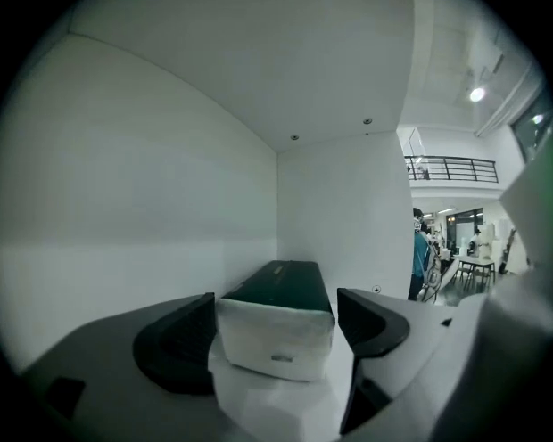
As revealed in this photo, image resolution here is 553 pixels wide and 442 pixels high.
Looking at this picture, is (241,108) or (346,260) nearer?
(241,108)

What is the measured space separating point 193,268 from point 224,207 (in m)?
0.08

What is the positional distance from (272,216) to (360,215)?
0.15 m

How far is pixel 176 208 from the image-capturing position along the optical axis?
0.10 m

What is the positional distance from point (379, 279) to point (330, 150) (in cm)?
23.3

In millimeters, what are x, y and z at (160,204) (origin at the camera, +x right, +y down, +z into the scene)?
(-96, -14, 91)

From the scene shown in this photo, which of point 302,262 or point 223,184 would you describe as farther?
point 302,262

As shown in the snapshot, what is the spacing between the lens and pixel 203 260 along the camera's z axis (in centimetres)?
12.5

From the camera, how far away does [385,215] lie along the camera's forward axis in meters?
0.17

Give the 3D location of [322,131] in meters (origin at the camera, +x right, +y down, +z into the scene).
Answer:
(0.077, -0.152, 0.198)

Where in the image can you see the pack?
[276, 337]

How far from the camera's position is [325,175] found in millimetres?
223

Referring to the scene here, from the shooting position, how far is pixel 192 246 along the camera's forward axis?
11.6 cm

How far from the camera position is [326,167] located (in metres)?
0.22

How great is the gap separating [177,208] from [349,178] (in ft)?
0.78

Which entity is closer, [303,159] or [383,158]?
[383,158]

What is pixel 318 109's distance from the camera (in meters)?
0.15

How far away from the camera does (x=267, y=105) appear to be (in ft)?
0.49
